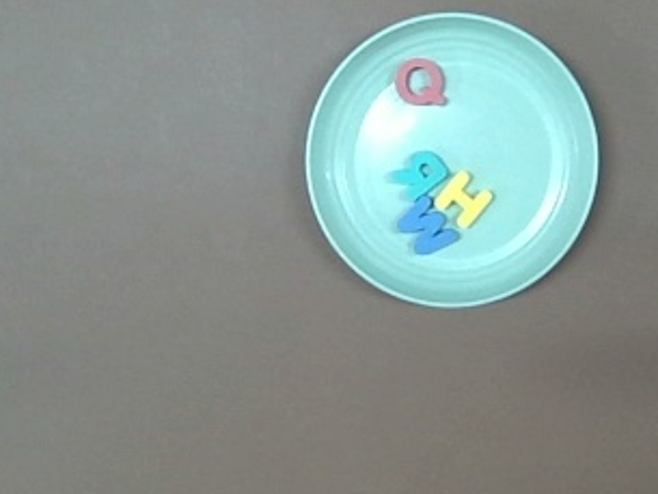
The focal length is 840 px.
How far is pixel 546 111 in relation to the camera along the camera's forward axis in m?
0.57

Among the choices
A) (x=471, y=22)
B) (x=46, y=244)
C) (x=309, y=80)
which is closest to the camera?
(x=471, y=22)

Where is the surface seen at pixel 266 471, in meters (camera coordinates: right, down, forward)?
(-0.047, 0.172, 0.646)

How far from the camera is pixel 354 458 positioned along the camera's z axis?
63.2cm

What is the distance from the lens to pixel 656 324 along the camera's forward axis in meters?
0.58

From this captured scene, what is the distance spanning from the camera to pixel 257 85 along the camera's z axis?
2.003 ft

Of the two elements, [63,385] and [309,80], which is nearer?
[309,80]

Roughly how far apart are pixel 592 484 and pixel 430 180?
0.845 ft

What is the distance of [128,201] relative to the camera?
0.64m

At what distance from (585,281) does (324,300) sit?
0.19 metres

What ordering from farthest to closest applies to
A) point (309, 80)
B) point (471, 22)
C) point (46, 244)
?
point (46, 244)
point (309, 80)
point (471, 22)

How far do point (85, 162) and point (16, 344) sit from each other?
15.1 cm

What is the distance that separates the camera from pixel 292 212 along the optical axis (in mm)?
617

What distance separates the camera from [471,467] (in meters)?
0.62

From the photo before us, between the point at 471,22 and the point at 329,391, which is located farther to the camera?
the point at 329,391

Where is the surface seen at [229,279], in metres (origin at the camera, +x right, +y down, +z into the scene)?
(-0.071, 0.024, 0.632)

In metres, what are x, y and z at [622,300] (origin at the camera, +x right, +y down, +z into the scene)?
(0.211, 0.039, 0.581)

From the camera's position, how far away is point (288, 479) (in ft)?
2.11

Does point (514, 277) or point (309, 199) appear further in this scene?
point (309, 199)

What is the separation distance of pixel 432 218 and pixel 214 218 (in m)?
0.16

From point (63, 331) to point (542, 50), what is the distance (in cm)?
40.8

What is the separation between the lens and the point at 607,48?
562mm

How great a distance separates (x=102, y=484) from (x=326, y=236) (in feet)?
0.87
